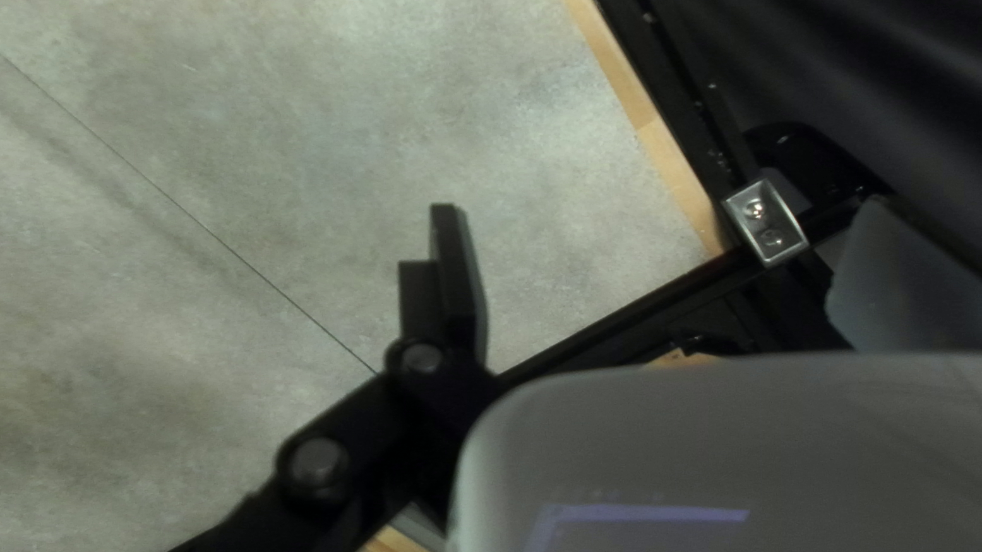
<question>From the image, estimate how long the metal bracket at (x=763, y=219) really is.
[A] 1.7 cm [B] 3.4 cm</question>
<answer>B</answer>
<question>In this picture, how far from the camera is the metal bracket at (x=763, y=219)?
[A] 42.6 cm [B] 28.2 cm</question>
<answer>B</answer>
